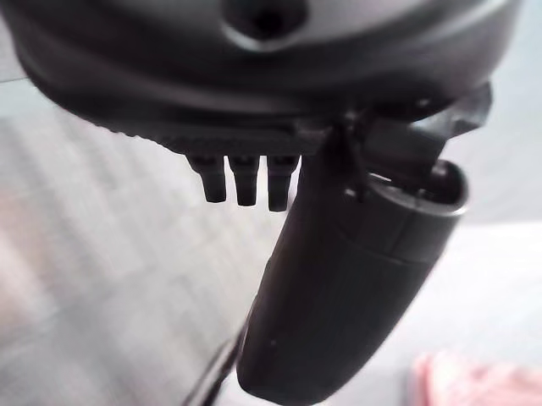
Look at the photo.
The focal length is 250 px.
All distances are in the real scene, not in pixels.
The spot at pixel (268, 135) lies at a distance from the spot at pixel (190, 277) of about 87 cm.
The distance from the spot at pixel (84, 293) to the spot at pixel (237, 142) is 70 cm.
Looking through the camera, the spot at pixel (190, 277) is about 86 cm away.
